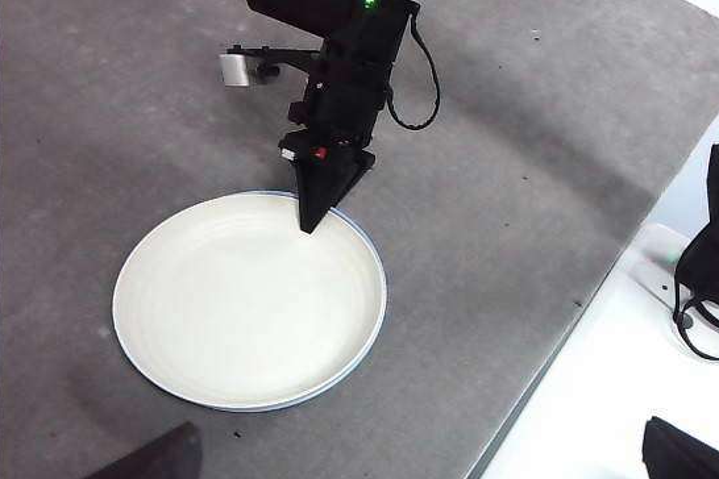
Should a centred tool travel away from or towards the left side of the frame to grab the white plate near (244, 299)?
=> towards
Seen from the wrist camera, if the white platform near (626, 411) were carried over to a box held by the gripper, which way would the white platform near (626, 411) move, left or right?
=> left
